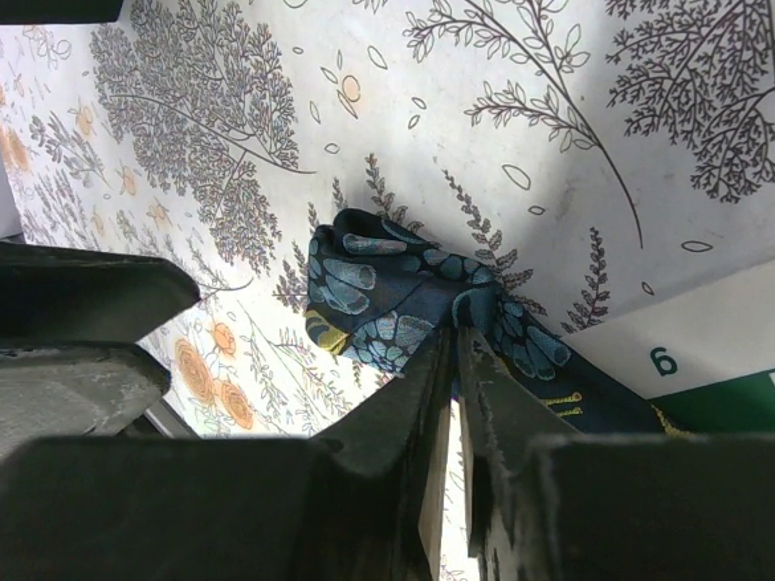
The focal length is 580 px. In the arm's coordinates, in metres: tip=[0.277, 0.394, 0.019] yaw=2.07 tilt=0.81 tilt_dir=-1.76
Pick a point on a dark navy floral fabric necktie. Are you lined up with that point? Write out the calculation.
Dark navy floral fabric necktie: pixel (395, 289)
Going straight down, the gripper lands at: (484, 320)
Gap right in the picture: about -0.013 m
Gap up in the picture: about 0.014 m
Picture right, in the arm's axes = (cos(yaw), sin(yaw)) = (cos(2.07), sin(2.07)) = (-0.479, 0.878)
Picture up, in the arm's axes = (-sin(yaw), cos(yaw)) = (-0.878, -0.479)
Move = gap right * picture right + gap up * picture up = -0.013 * (-0.479, 0.878) + 0.014 * (-0.878, -0.479) = (-0.006, -0.018) m
New position = tip + move = (0.277, 0.394) + (-0.006, -0.018) = (0.271, 0.376) m
Length of the move = sqrt((-0.006)^2 + (-0.018)^2) = 0.019 m
Lined up (within 0.02 m)? 0.019 < 0.02, so yes
